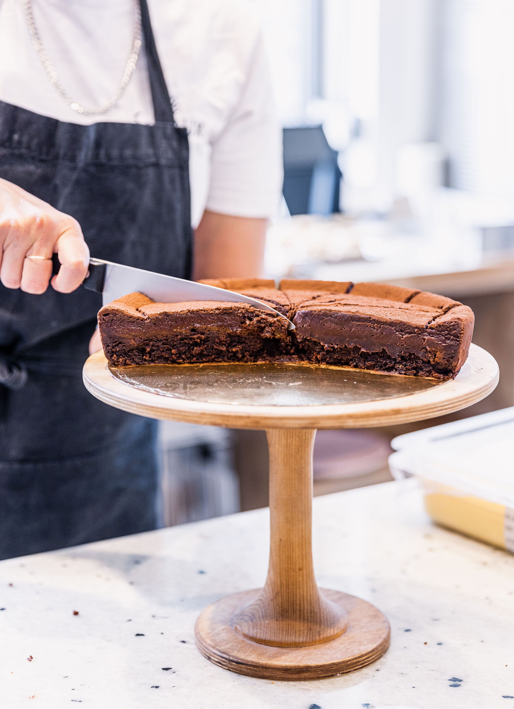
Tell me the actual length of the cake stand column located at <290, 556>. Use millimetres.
About 148 millimetres.

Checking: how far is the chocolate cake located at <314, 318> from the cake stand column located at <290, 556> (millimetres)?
About 177 millimetres apart.

